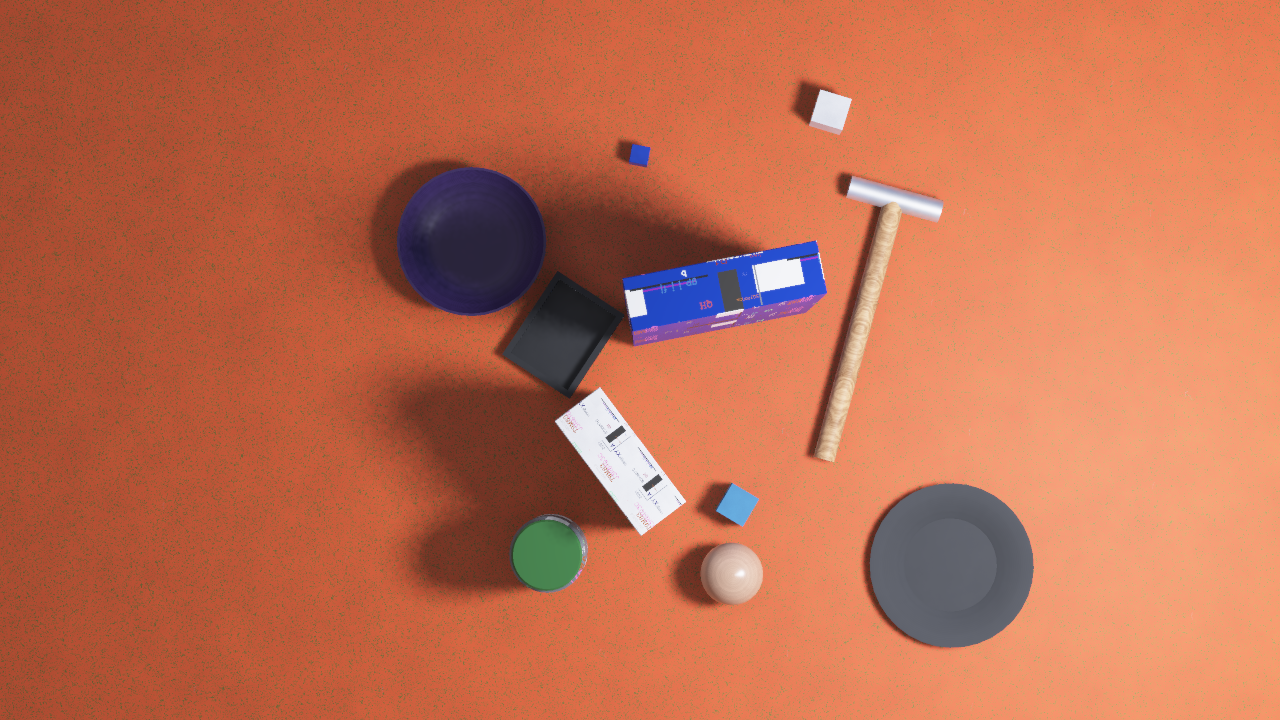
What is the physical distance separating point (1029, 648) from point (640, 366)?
0.56 meters

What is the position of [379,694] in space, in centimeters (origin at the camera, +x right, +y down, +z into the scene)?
(-30.2, 38.8, 247.5)

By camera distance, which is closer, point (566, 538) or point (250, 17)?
point (566, 538)

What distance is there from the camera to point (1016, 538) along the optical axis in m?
2.47

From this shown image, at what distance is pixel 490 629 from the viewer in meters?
2.48

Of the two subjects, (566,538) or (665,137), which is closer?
(566,538)

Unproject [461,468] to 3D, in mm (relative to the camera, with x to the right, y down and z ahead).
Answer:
(-208, 126, 2487)

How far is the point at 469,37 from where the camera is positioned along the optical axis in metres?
2.51

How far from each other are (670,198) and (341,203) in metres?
0.39

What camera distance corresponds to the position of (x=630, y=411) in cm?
248.9

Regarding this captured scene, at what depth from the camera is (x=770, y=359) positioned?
249.2 centimetres

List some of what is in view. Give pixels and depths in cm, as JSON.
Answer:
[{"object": "jar", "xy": [548, 553], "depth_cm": 235.1}, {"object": "block", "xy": [830, 112], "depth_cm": 246.7}]

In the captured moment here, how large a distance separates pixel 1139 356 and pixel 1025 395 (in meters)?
0.14

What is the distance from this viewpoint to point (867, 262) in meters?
2.48

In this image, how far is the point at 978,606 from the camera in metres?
2.47

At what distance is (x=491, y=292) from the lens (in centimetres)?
248.4

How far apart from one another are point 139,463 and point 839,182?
2.888 feet
